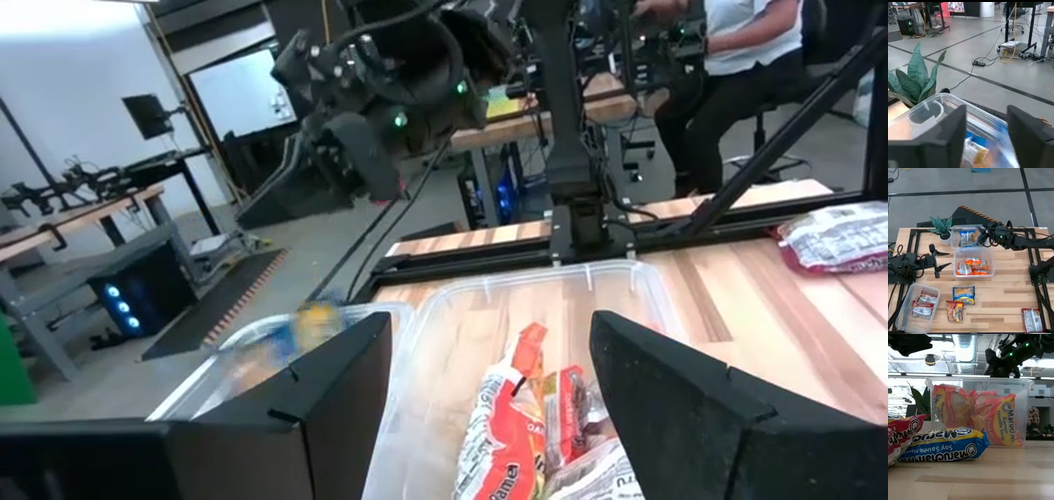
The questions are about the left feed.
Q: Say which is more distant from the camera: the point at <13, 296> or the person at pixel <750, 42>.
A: The point at <13, 296>, by depth.
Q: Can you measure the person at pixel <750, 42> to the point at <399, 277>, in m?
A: Roughly 1.743 m.
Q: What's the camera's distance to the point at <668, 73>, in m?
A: It's roughly 1.967 m from the lens.
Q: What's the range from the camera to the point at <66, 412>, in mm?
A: It's roughly 2431 mm from the lens.
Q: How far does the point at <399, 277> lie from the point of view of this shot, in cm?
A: Close to 81.1 cm.
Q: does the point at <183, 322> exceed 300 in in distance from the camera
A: No.
